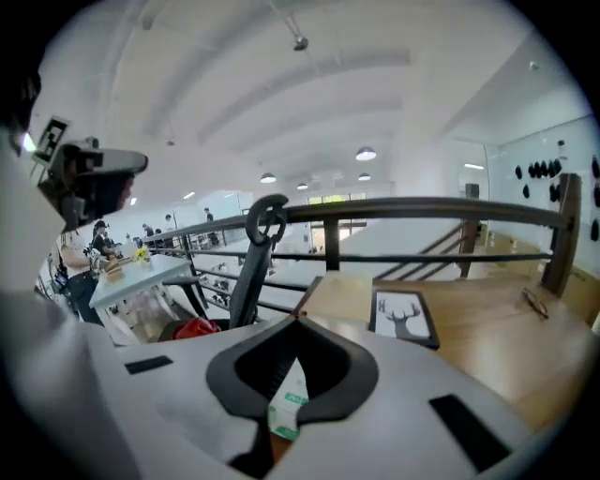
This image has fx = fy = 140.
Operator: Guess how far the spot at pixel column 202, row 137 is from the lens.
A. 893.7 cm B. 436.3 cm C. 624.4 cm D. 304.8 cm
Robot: D.
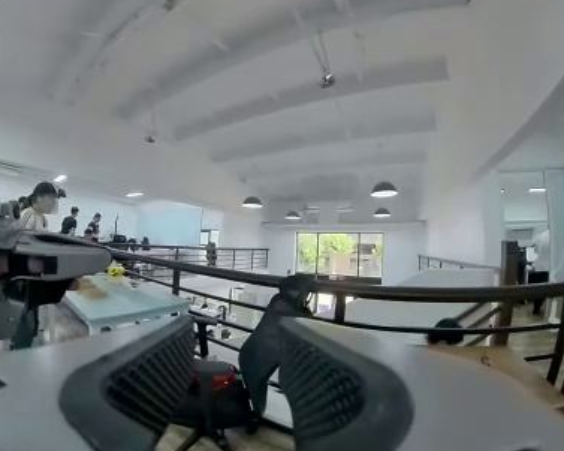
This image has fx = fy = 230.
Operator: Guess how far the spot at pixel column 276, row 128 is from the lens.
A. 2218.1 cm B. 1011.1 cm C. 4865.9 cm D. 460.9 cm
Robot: D.
